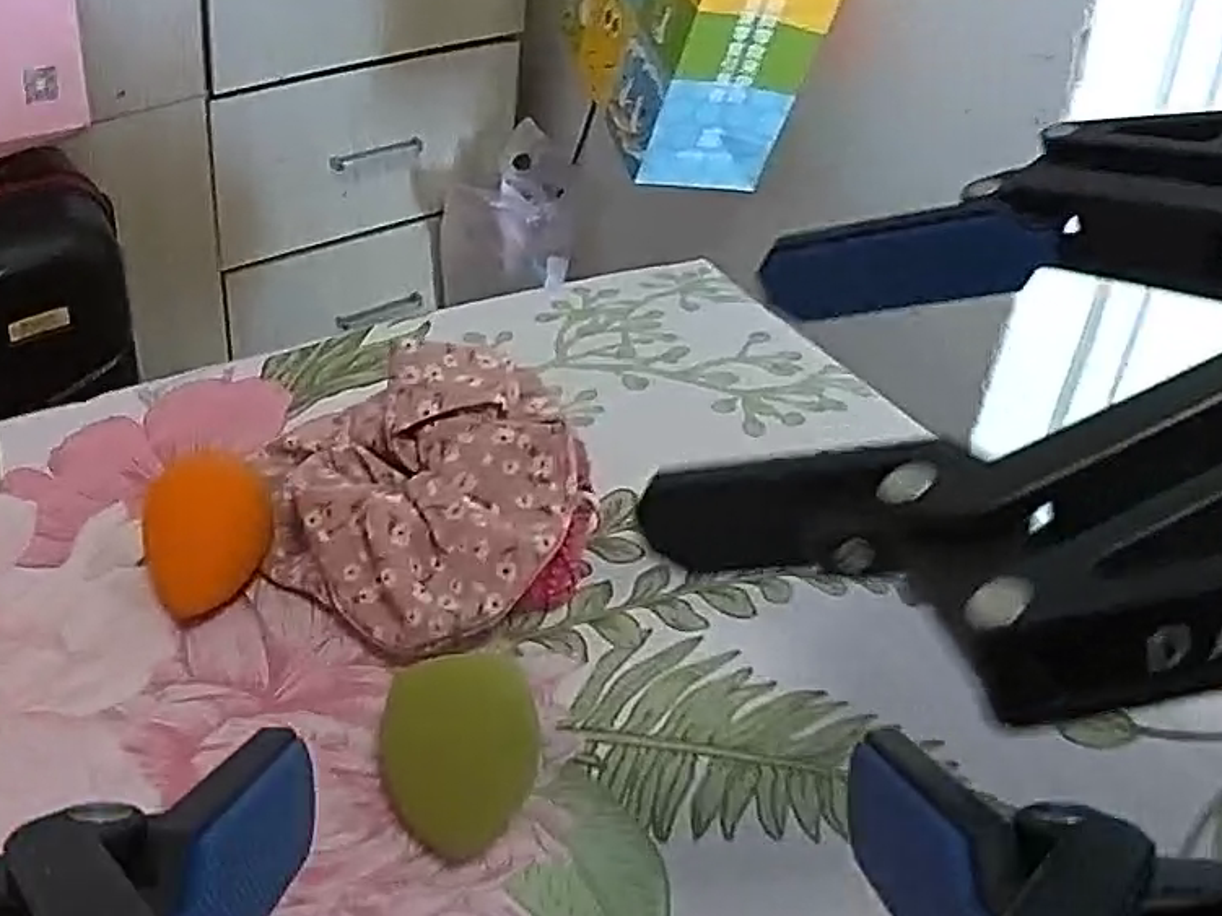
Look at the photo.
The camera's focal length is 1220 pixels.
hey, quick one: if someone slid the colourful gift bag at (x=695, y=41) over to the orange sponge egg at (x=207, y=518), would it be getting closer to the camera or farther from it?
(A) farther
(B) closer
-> (B)
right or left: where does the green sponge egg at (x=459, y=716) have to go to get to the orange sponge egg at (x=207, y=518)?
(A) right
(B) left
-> (B)
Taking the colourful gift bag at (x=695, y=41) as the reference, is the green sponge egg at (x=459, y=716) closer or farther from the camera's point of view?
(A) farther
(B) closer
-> (B)
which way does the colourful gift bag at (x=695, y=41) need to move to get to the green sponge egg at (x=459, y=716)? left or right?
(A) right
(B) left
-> (B)
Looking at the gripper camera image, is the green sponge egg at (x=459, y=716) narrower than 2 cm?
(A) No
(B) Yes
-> (A)
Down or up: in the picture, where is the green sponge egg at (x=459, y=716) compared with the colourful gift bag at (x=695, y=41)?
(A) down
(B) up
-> (A)
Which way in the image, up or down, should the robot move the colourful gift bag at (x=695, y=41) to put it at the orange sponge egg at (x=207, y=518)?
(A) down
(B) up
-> (A)
